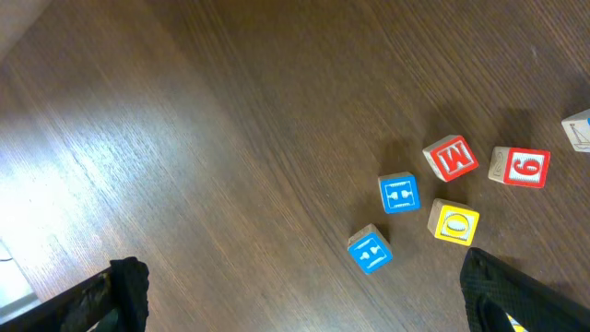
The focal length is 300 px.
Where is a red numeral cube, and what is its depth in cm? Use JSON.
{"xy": [519, 165], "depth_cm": 24.0}
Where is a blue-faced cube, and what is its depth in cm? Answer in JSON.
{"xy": [400, 196], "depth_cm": 26.3}
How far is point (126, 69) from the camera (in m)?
0.346
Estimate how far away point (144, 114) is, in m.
0.347
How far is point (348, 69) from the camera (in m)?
0.292
